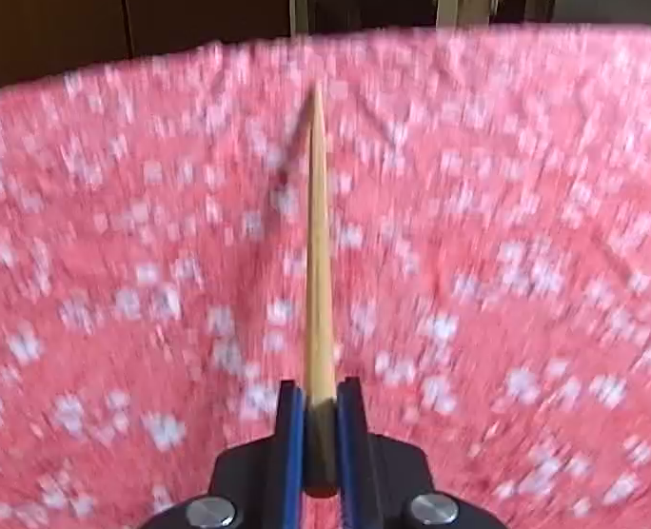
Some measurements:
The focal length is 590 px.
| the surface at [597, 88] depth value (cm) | 35.8 |
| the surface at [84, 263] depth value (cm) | 21.5 |
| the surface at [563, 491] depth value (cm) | 15.1 |
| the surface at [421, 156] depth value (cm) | 27.8 |
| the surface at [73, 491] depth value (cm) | 14.6 |
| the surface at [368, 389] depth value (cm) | 17.8 |
